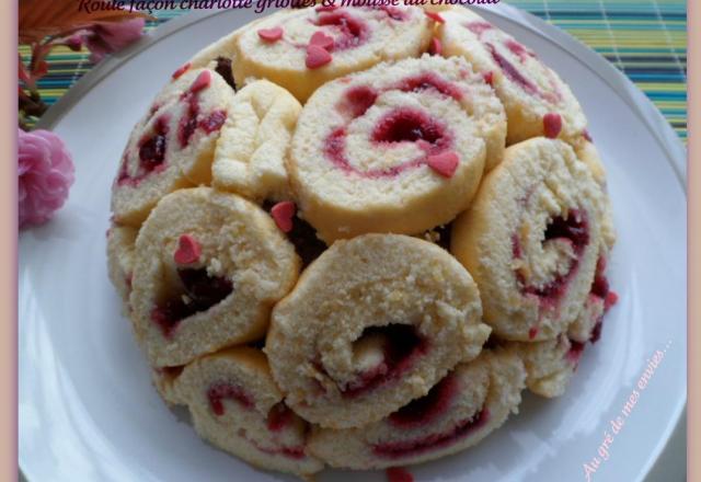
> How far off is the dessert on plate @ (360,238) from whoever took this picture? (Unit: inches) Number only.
17.6
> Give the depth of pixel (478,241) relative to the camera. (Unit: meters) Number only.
0.452
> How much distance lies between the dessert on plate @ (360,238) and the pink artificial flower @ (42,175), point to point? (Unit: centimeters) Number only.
15.9
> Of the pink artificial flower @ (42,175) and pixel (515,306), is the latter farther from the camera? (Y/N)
N
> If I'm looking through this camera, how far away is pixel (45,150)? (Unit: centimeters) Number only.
52.6
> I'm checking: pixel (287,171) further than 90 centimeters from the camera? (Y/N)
N
